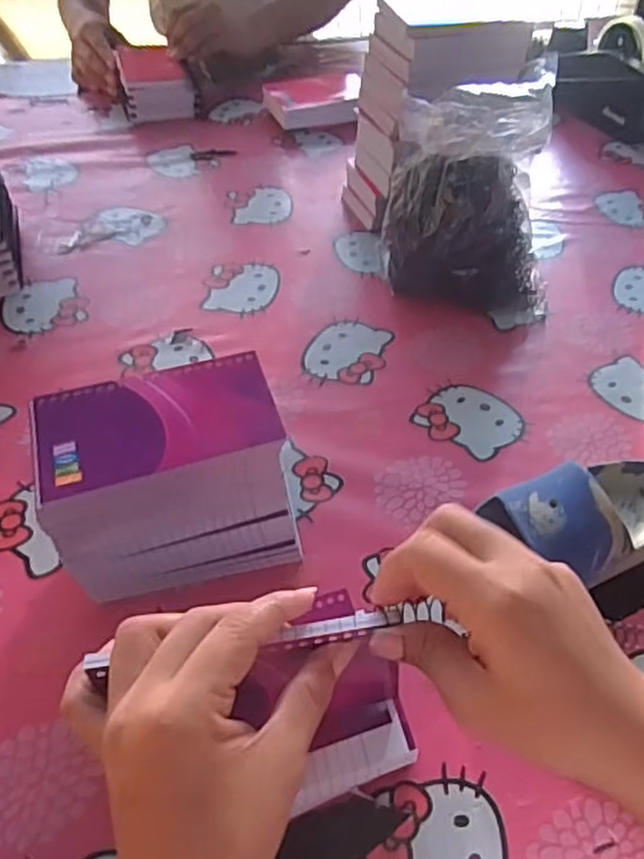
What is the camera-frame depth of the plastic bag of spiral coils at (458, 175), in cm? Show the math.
Opposite edges: (530, 62), (518, 325)
True size across the view ≈ 23.8 cm
Size in pixels = √((530 - 518)² + (325 - 62)²) = 263 px
Focal length ≈ 690 px
Distance from the camera = focal length × true size / size in pixels = 690 × 23.8 / 263 = 62.4 cm
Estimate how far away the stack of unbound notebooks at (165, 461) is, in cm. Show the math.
Opposite edges: (35, 492), (286, 437)
True size across the view ≈ 16.0 cm
Size in pixels = √((286 - 35)² + (492 - 437)²) = 257 px
Distance from the camera = focal length × true size / size in pixels = 690 × 16.0 / 257 = 43.0 cm
